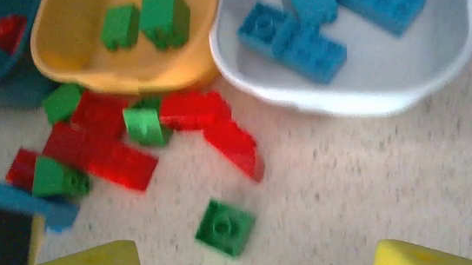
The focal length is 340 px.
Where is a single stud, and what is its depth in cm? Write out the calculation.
Pixel: (225, 226)
Endpoints: (216, 248), (235, 206)
Apparent size = sqrt((235 - 216)^2 + (248 - 206)^2) = 46 px
Physical size: about 3.1 cm
Distance = focal length * physical size / apparent size = 340 * 3.1 / 46 = 22.9 cm
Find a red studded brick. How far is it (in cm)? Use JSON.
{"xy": [7, 32], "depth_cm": 34.0}
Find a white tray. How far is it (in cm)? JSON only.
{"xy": [424, 49], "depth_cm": 25.4}
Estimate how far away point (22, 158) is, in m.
0.299
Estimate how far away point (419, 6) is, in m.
0.249
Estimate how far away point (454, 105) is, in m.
0.240
